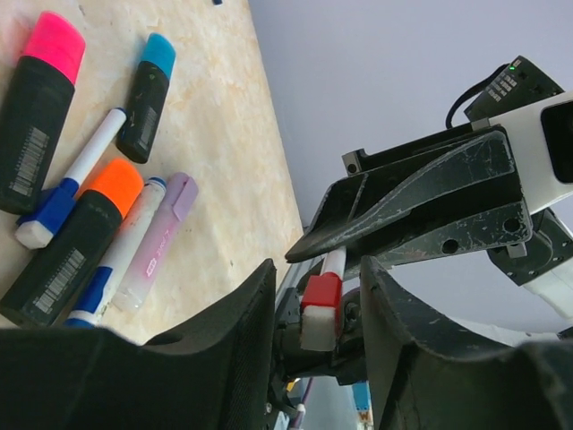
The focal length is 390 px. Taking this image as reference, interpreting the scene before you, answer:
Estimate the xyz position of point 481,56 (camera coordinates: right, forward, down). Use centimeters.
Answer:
(30.6, 58.0, -24.9)

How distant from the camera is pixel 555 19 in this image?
1.767ft

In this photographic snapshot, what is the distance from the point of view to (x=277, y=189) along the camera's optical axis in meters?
0.568

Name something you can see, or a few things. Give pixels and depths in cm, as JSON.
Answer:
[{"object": "blue-capped thin pen", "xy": [69, 184], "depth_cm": 20.8}]

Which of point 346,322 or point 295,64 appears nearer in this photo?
point 346,322

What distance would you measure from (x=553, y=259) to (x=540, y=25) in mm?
441

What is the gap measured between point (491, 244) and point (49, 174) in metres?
0.233

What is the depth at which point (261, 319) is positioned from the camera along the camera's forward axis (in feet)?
0.318

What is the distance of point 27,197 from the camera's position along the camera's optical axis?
18.2 cm

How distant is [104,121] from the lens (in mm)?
246

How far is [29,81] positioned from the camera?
192 mm

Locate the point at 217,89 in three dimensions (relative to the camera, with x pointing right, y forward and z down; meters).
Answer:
(-0.074, 0.425, -0.136)

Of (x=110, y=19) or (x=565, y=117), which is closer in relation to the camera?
(x=565, y=117)

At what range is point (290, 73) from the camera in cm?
65.6

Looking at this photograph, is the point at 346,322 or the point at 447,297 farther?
the point at 447,297

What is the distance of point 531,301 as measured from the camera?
689 mm

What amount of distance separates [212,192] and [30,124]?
0.649ft

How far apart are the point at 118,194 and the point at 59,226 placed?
1.65 inches
